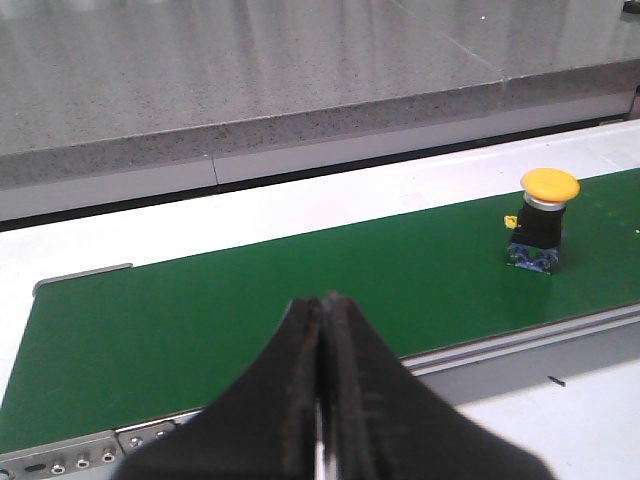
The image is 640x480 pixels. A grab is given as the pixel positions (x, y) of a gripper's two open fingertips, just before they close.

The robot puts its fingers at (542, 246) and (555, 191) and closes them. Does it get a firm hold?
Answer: Yes

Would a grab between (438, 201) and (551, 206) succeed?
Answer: No

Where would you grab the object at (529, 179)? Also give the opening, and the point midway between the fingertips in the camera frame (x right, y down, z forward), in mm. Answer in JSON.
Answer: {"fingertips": [[499, 207], [587, 225]], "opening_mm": 60, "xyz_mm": [165, -1, 367]}

